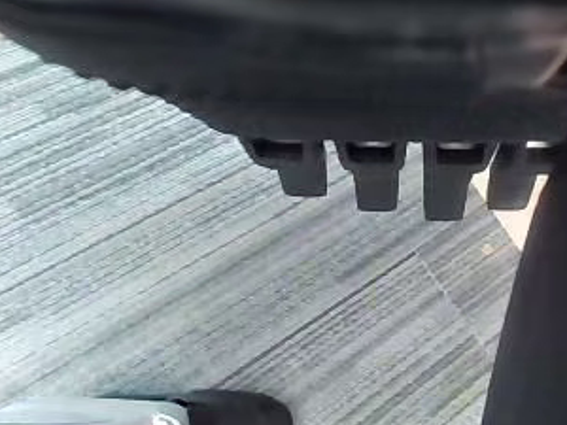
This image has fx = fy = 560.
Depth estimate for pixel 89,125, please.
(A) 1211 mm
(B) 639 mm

(B)

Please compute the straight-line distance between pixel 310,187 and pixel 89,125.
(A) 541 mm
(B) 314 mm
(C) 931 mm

(A)

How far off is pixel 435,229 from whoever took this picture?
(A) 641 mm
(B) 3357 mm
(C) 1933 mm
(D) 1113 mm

(A)

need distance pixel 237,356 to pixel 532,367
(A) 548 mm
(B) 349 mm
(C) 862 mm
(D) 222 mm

(A)

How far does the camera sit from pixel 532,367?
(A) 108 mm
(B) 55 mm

(B)

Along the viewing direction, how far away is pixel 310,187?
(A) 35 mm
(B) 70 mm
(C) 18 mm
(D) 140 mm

(D)

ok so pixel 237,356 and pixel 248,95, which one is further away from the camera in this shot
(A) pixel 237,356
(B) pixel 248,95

(A)

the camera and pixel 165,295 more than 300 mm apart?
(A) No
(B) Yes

(B)

